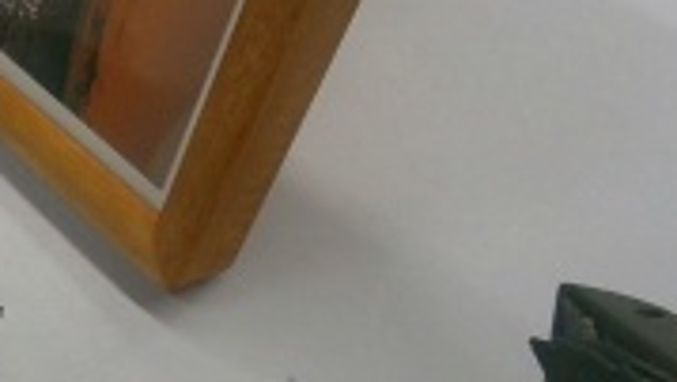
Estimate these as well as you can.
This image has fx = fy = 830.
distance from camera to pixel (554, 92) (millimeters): 271
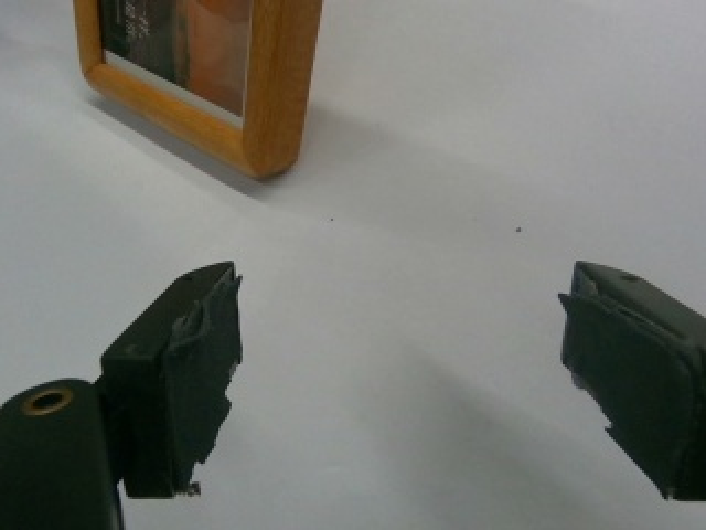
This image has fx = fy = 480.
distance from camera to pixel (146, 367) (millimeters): 66
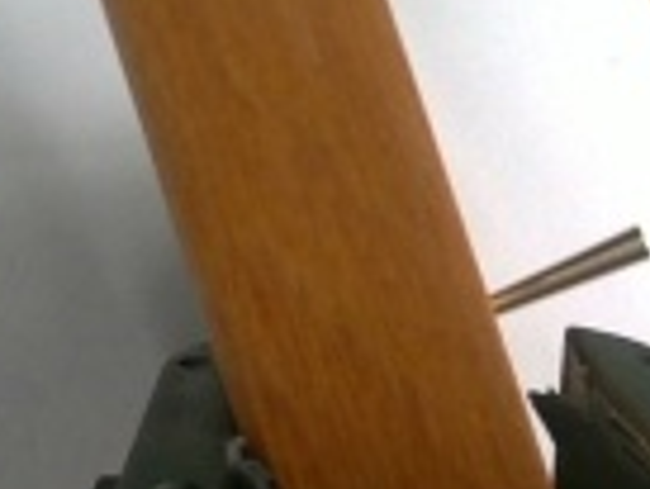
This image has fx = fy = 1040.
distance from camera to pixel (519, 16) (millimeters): 349
